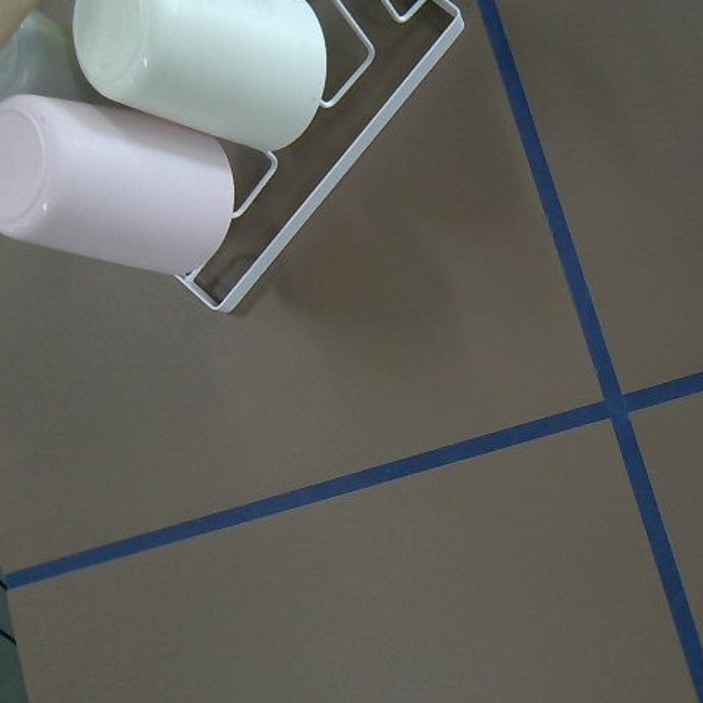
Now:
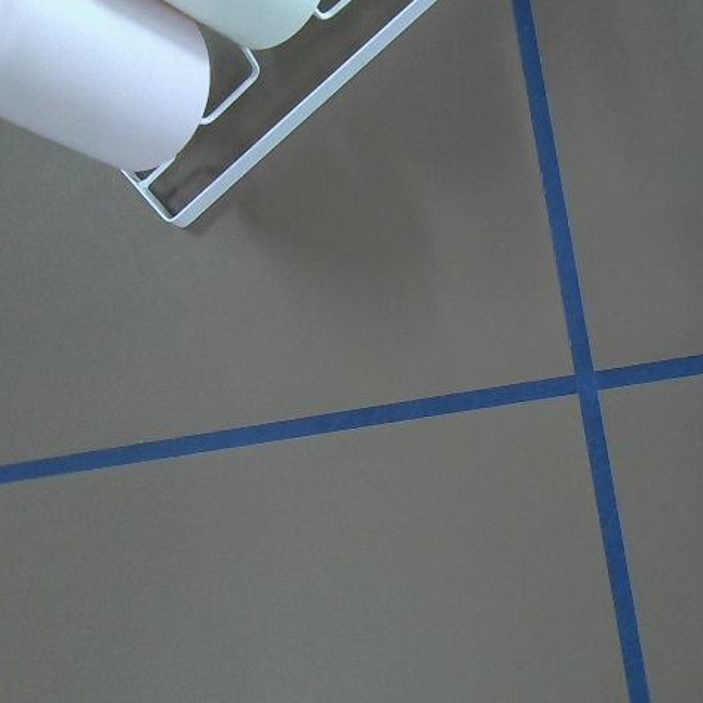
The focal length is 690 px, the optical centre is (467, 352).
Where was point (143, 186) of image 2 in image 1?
[189, 280]
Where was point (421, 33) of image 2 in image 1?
[419, 104]
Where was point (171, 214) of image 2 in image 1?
[216, 302]
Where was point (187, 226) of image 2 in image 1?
[232, 310]
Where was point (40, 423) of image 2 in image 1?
[125, 506]
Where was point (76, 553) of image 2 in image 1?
[170, 622]
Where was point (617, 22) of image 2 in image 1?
[598, 65]
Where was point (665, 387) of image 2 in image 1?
[692, 401]
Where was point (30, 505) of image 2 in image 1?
[124, 582]
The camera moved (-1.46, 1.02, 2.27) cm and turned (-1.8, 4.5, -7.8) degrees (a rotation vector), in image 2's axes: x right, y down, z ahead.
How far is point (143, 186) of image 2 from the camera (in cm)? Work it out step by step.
In image 1: (189, 280)
Lens distortion: small
With the camera's turn undone = (189, 280) rotated by (1.8, -4.5, 7.8) degrees = (137, 213)
Shift in y = 213 − 186 = 27 px
Pixels from centre = 213 − 352 = -139 px
Depth = (focal length × move down − pixels from centre × move ahead) ÷ shift = (690 × 1.02 − (-139) × 2.27) ÷ 27 = (703.8 − (-315.53)) ÷ 27 = 1019.33 ÷ 27 = 37.8 cm
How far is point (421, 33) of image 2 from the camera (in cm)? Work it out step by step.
In image 1: (419, 104)
Lens distortion: small
With the camera's turn undone = (419, 104) rotated by (1.8, -4.5, 7.8) degrees = (400, 69)
Shift in y = 69 − 33 = 36 px
Pixels from centre = 69 − 352 = -283 px
Depth = (focal length × move down − pixels from centre × move ahead) ÷ shift = (690 × 1.02 − (-283) × 2.27) ÷ 36 = (703.8 − (-642.41)) ÷ 36 = 1346.21 ÷ 36 = 37.4 cm
